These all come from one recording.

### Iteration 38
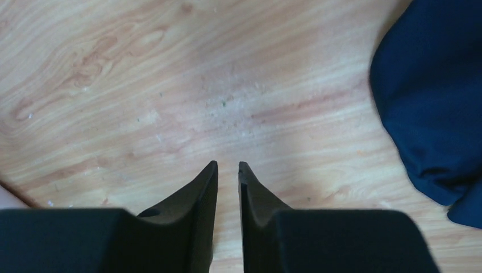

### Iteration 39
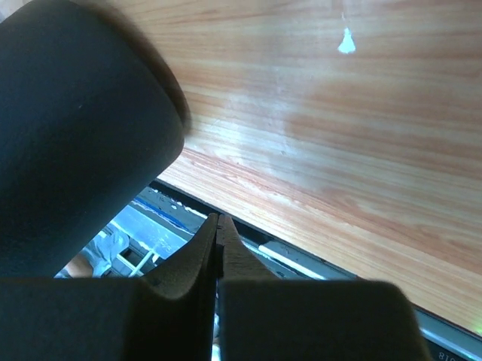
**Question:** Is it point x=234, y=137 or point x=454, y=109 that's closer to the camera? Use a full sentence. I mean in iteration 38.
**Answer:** Between point x=234, y=137 and point x=454, y=109, the one closer to the camera is point x=454, y=109.


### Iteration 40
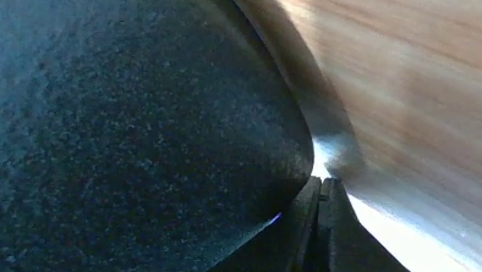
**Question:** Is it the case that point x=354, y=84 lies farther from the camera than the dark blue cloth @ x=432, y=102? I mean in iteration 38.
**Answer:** yes

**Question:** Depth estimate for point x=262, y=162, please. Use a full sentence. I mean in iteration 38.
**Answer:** Relative to the camera, point x=262, y=162 sits at a depth of 25.5 cm.


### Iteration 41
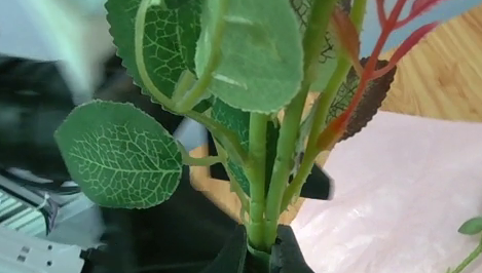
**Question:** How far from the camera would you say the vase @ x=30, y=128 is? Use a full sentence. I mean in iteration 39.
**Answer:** The estimated depth of the vase @ x=30, y=128 from the camera is 11.7 cm.

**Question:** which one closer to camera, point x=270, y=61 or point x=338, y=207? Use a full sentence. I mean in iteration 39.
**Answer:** Weighing point x=270, y=61 against point x=338, y=207 for camera distance, the nearer is point x=270, y=61.

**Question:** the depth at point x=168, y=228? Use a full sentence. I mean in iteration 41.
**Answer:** The depth of point x=168, y=228 is 19.8 cm.

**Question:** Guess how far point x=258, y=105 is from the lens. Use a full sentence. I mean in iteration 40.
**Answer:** The distance from the camera to point x=258, y=105 is 10.0 cm.

